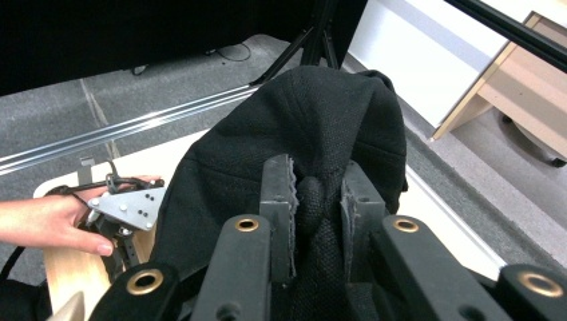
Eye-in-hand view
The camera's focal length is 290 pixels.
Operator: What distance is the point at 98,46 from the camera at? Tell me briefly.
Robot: Depth: 1.24 m.
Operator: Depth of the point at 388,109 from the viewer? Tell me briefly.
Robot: It's 0.15 m away.
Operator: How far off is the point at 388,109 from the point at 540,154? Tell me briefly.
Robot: It's about 1.96 m.
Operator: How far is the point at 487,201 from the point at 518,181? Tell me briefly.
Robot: Close to 0.27 m.
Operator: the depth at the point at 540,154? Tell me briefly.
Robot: The camera is 1.57 m from the point at 540,154.
